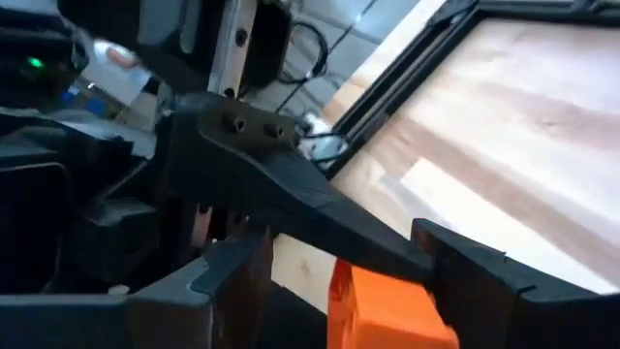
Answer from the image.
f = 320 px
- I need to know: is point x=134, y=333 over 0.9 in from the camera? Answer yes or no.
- Yes
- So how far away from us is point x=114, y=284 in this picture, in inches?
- 4.1 in
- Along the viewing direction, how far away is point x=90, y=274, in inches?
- 4.1 in
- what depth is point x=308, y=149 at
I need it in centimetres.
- 58.4 cm
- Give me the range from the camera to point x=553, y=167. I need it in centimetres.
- 30.7 cm
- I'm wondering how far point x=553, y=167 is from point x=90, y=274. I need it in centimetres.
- 37.2 cm
